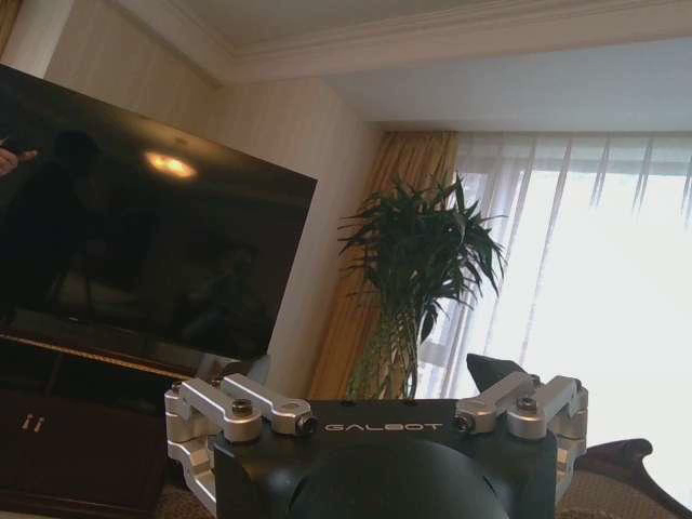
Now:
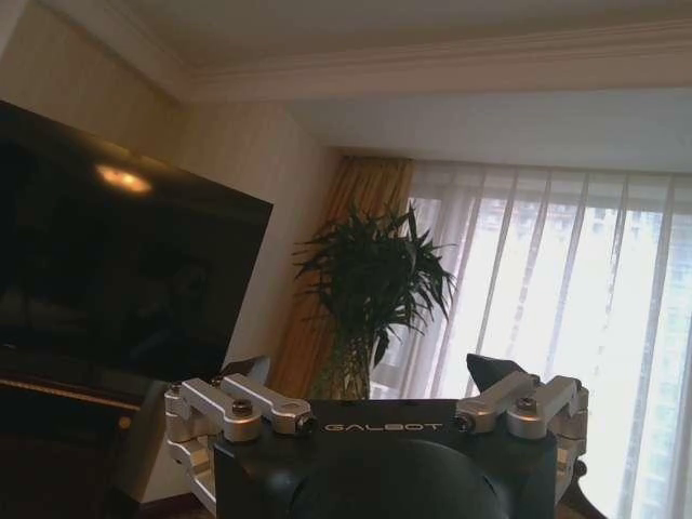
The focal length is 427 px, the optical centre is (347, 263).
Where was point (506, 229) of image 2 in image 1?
[559, 202]
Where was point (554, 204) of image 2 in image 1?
[612, 174]
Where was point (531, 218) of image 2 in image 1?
[587, 190]
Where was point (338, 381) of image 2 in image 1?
[386, 355]
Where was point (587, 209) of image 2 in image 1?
[650, 177]
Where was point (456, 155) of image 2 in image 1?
[505, 124]
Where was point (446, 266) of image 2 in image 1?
[495, 238]
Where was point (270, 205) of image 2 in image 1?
[314, 181]
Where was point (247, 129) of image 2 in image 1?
[289, 106]
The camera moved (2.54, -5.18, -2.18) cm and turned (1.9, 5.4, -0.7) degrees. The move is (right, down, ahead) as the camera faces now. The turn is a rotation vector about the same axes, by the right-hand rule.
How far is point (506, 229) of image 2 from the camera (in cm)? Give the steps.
Match in image 1: (559, 202)
Lens distortion: small
With the camera's turn undone = (559, 202) rotated by (-1.9, -5.4, 0.7) degrees = (511, 221)
Shift in y = 221 - 229 = -8 px, too small to triangulate
Depth by eye: about 244.4 cm
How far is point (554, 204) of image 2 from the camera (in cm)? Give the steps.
Match in image 1: (612, 174)
Lens distortion: small
With the camera's turn undone = (612, 174) rotated by (-1.9, -5.4, 0.7) degrees = (559, 196)
Shift in y = 196 - 204 = -8 px, too small to triangulate
Depth by eye: about 237.3 cm
